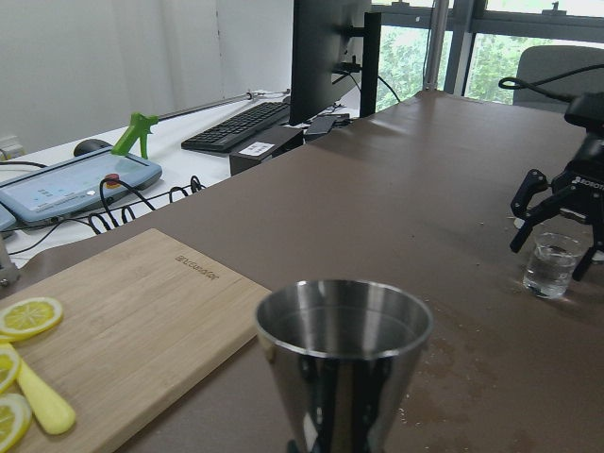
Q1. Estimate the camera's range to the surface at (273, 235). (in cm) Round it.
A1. 62 centimeters.

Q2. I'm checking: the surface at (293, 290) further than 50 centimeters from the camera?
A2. No.

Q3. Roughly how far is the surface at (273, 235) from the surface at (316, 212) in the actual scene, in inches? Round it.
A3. 4 inches.

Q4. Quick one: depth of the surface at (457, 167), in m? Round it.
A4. 0.86 meters.

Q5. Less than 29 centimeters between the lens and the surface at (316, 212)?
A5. No.

